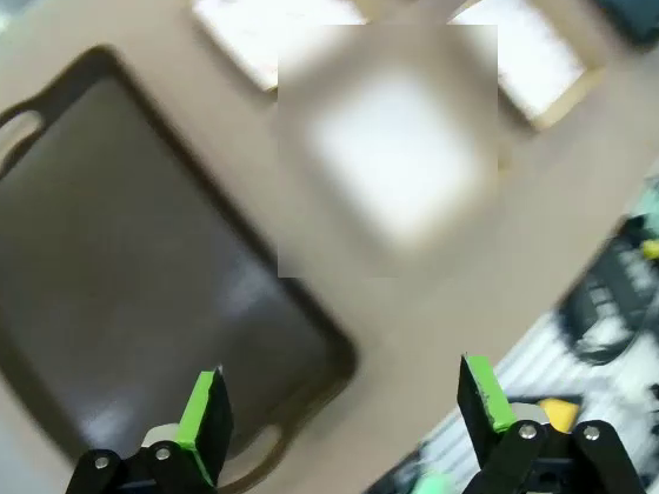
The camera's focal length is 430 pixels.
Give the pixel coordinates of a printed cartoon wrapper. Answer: I can't answer that: there isn't a printed cartoon wrapper in the photo.
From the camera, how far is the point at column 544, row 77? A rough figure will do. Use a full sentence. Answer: Looking through the camera, the point at column 544, row 77 is about 39cm away.
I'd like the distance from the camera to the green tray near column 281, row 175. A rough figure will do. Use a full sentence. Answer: I'd need a view that shows the green tray, and this one doesn't.
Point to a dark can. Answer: I don't see a dark can.
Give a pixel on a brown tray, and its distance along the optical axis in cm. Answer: column 118, row 258, 35cm
